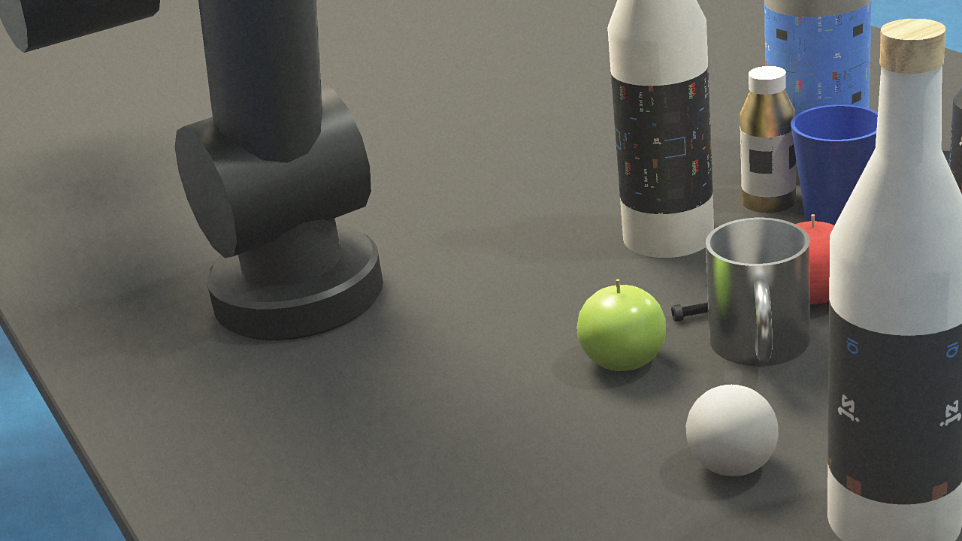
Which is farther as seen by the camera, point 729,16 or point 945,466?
point 729,16

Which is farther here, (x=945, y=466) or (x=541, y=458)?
(x=541, y=458)

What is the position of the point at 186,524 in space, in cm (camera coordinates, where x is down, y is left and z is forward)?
(16.3, 19.0, 87.0)

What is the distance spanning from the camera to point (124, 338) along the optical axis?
1091 mm

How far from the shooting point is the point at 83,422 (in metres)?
0.99

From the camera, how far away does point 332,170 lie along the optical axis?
1030 mm

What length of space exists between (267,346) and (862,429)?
1.613 ft

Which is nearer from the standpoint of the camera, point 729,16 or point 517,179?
point 517,179

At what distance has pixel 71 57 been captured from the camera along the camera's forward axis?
1750mm

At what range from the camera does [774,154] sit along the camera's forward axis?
112.5 cm

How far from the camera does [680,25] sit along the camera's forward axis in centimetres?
101.5

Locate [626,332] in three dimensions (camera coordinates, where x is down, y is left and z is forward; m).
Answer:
(0.043, -0.100, 0.931)

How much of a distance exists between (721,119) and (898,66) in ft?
2.25

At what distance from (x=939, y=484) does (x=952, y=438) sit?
2.9 centimetres

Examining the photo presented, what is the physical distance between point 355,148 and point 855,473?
0.47 meters

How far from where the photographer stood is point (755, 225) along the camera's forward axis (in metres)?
0.97

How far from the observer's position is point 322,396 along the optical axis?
98.3cm
